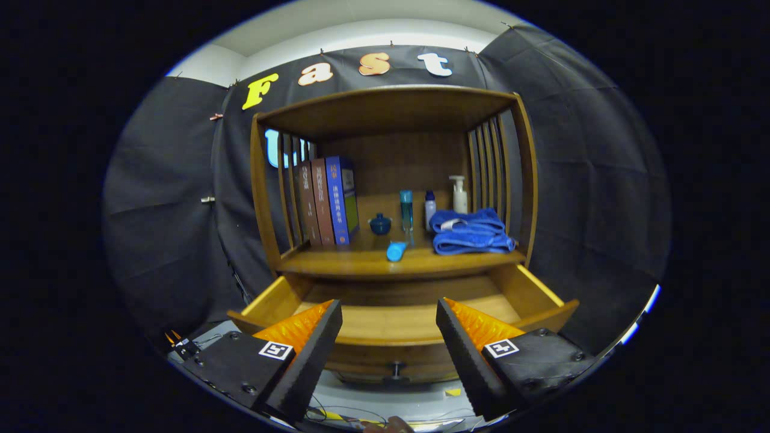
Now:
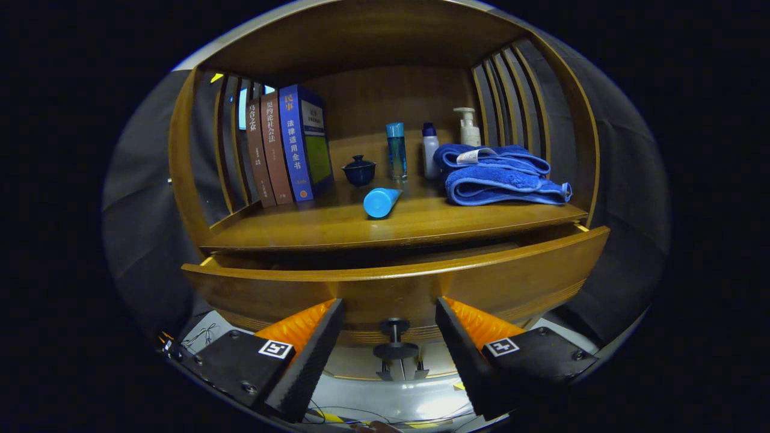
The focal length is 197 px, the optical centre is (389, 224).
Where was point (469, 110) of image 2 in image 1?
[460, 178]
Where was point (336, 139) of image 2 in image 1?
[362, 196]
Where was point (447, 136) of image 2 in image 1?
[444, 196]
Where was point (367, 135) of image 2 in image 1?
[386, 194]
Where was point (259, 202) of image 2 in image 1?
[308, 241]
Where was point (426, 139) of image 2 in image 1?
[427, 203]
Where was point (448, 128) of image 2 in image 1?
[445, 190]
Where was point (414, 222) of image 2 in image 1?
[412, 264]
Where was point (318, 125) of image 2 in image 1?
[351, 187]
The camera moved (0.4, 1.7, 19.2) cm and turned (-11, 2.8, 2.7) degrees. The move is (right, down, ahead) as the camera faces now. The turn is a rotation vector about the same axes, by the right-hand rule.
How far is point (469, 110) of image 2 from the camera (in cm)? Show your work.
Match in image 1: (460, 178)
Lens distortion: too large to triangulate
Estimated depth ~ 34.7 cm
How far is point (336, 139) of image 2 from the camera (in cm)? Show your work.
Match in image 1: (362, 196)
Lens distortion: too large to triangulate
Estimated depth ~ 47.0 cm
